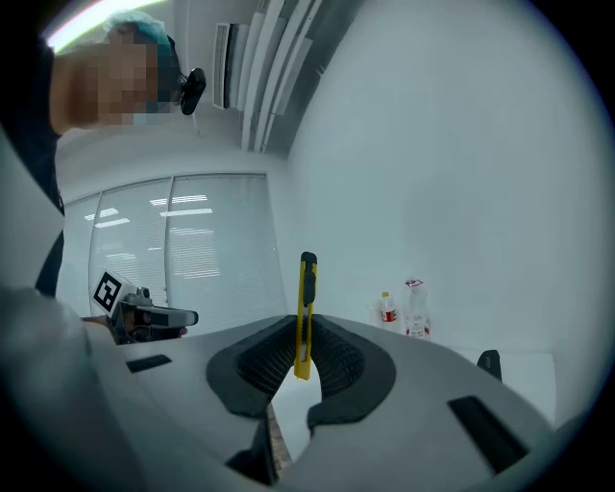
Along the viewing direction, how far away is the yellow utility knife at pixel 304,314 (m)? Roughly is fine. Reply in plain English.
It's about 0.11 metres away.
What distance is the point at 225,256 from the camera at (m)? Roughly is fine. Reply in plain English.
1.28 metres or so.
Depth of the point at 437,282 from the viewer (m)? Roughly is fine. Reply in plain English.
Around 0.39 metres.
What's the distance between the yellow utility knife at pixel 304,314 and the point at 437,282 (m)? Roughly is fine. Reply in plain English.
approx 0.53 metres
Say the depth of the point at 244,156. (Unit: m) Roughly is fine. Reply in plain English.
Looks like 1.61 metres.
